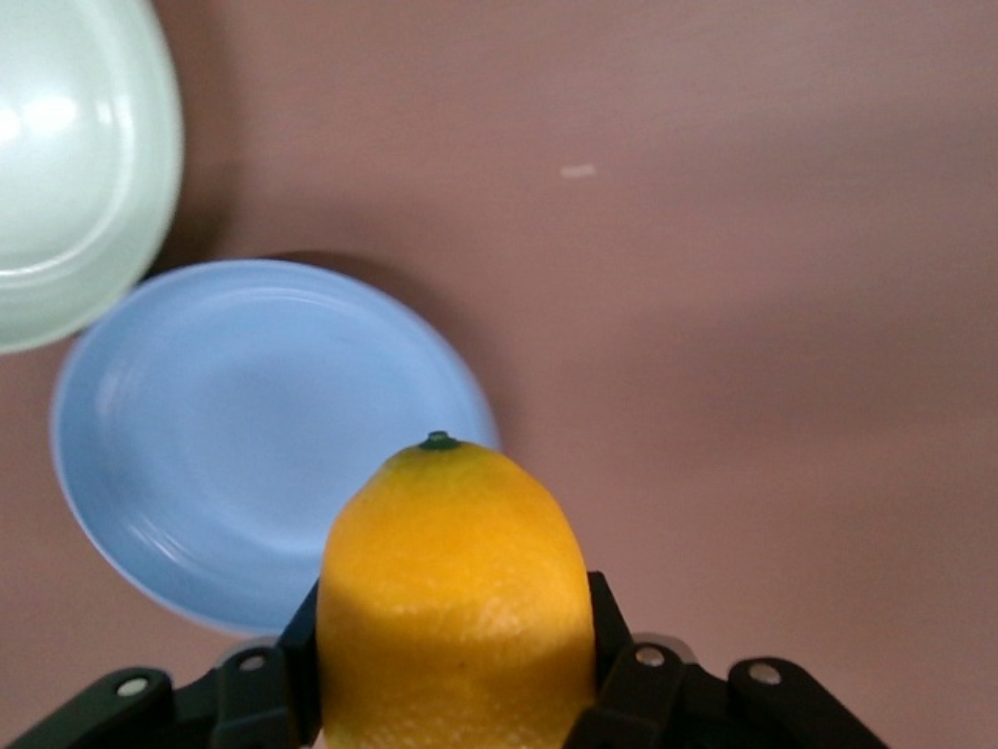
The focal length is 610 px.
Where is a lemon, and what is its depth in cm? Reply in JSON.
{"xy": [456, 612], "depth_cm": 11.2}
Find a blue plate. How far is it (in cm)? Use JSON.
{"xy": [226, 406], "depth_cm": 26.9}
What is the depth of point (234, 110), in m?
0.233
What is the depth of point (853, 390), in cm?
29.0
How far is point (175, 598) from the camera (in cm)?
29.0
